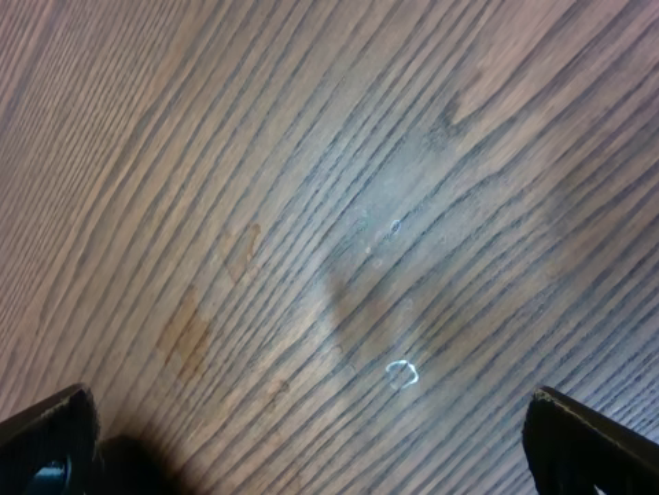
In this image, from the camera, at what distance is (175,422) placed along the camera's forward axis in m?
0.220

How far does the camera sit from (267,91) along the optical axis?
0.638 feet

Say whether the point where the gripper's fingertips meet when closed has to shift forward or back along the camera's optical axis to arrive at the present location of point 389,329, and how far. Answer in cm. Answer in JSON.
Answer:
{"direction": "forward", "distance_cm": 8.8}

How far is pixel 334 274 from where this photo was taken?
7.43 inches

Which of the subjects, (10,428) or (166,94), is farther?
(166,94)

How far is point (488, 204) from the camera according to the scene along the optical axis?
0.168 m

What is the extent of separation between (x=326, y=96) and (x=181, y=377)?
0.149m

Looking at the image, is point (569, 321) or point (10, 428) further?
point (569, 321)

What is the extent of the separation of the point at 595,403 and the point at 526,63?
0.123 meters

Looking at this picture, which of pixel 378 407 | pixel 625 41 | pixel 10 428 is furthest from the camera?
pixel 378 407

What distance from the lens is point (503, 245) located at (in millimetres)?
167

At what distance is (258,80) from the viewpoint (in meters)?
0.195

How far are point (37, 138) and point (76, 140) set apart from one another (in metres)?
0.030

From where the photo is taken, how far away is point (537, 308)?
0.540 feet

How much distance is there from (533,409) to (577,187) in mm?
95

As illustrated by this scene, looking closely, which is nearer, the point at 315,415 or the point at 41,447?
the point at 41,447

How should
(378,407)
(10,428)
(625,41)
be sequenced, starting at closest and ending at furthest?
(10,428) → (625,41) → (378,407)

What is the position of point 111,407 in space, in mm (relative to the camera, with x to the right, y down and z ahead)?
(-117, 86, 233)

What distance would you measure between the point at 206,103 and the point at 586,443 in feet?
0.627

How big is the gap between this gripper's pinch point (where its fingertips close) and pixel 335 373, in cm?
9.8

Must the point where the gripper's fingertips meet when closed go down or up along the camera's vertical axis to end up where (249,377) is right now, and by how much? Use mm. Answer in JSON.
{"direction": "down", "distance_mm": 26}

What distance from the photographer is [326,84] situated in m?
0.186

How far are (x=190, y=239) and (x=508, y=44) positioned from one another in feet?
0.514

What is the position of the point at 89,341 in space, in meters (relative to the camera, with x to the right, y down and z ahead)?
(-0.131, 0.051, 0.236)

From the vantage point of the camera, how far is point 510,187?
0.543 ft

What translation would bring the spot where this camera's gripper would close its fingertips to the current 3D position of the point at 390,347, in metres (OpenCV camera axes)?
(0.029, 0.006, 0.088)

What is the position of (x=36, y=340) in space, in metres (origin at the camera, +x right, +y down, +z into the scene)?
(-0.170, 0.054, 0.249)
